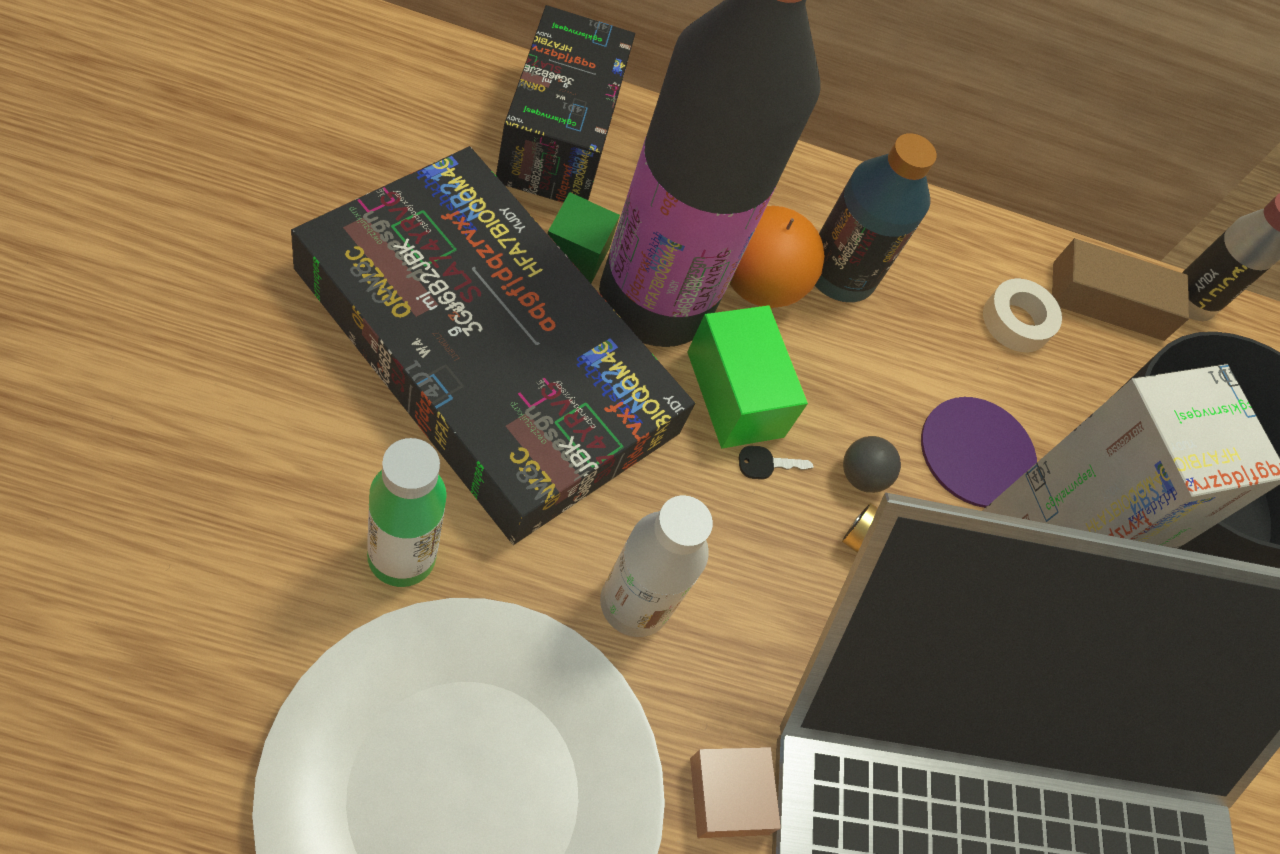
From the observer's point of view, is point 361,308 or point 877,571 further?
point 361,308

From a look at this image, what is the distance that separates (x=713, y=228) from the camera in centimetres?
73.3

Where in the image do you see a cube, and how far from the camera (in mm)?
(584, 233), 836 mm

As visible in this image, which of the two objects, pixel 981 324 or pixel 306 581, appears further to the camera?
pixel 981 324

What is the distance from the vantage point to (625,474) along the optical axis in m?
0.797

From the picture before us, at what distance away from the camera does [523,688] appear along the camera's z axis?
70.7 centimetres

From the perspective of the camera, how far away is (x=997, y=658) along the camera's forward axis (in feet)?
2.247

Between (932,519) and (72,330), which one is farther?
(72,330)

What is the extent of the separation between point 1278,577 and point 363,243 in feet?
1.947

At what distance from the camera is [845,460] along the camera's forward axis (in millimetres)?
816

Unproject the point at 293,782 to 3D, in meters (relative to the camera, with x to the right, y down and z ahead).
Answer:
(-0.192, 0.197, 0.648)

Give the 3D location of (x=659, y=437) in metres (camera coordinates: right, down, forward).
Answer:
(0.013, 0.007, 0.790)

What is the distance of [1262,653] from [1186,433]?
14.7 cm

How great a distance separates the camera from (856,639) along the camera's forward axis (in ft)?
2.216

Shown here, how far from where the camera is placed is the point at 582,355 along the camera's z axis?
2.559 ft

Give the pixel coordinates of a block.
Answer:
(734, 792)

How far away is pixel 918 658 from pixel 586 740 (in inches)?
7.94

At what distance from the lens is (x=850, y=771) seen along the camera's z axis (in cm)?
71.9

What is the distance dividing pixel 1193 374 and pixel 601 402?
355mm
